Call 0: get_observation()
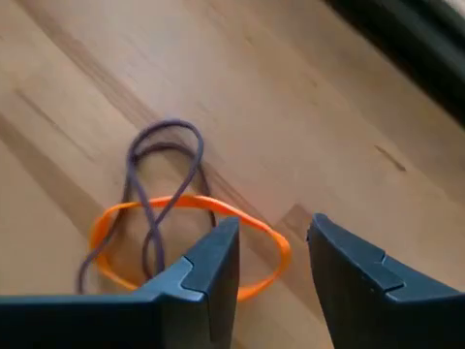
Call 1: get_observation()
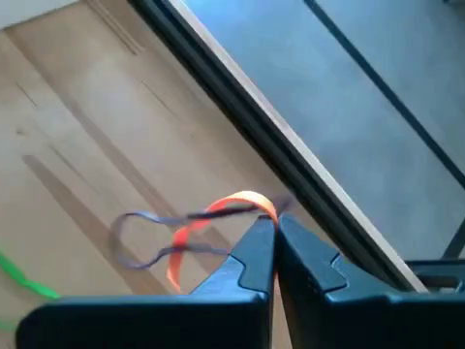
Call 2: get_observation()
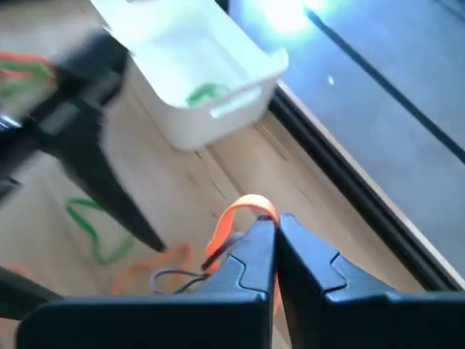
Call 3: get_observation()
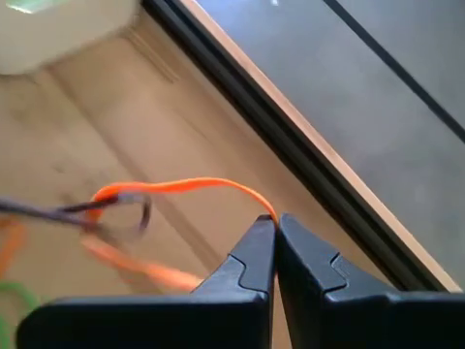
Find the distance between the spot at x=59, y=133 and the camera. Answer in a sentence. From the viewpoint of this photo, the spot at x=59, y=133 is 22.1 cm away.
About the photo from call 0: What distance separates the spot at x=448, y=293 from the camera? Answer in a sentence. In camera coordinates, the spot at x=448, y=293 has a depth of 5.5 cm.
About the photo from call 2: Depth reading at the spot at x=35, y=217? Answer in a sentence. Judging by eye, the spot at x=35, y=217 is 28.6 cm from the camera.
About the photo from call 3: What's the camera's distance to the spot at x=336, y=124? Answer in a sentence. From the lens, the spot at x=336, y=124 is about 132.5 cm away.
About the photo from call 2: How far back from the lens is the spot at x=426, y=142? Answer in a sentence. The range from the camera to the spot at x=426, y=142 is 153.1 cm.
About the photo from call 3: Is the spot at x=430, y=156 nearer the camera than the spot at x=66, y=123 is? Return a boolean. False
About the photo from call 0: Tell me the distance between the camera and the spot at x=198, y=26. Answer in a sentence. The camera is separated from the spot at x=198, y=26 by 13.3 cm.
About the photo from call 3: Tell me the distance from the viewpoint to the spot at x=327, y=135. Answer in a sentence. The range from the camera to the spot at x=327, y=135 is 129.8 cm.
